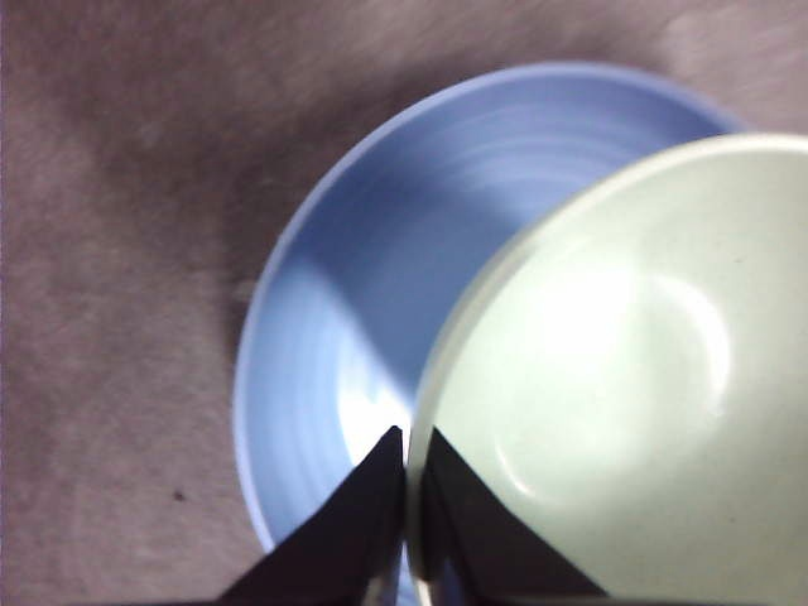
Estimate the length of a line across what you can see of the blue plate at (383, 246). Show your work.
Real size: about 14.9 cm
Opposite edges: (233, 422), (623, 68)
Size in pixels = sqrt((623 - 233)^2 + (422 - 68)^2) = 527 px
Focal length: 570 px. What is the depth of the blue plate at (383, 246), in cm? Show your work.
Distance from the camera = focal length * real size / size in pixels = 570 * 14.9 / 527 = 16.1 cm
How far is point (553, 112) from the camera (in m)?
0.177
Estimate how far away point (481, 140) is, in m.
0.177
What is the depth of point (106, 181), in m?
0.167
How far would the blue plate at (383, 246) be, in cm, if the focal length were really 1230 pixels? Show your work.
Distance from the camera = focal length * real size / size in pixels = 1230 * 14.9 / 527 = 34.8 cm
